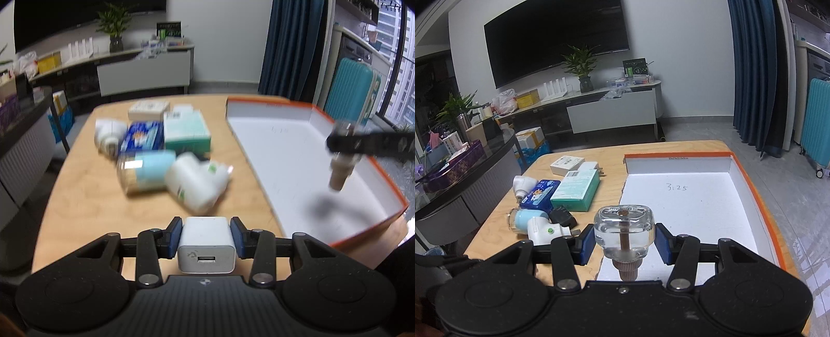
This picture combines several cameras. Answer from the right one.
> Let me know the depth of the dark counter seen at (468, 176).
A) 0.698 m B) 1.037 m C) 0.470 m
C
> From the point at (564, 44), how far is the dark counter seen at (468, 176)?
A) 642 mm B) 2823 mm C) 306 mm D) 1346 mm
D
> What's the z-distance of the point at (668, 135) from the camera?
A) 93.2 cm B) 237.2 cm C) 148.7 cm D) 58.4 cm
C
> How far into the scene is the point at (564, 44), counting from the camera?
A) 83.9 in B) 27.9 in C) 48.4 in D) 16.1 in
C
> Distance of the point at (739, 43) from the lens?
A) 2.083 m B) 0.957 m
B
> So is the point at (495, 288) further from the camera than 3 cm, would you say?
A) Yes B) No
A
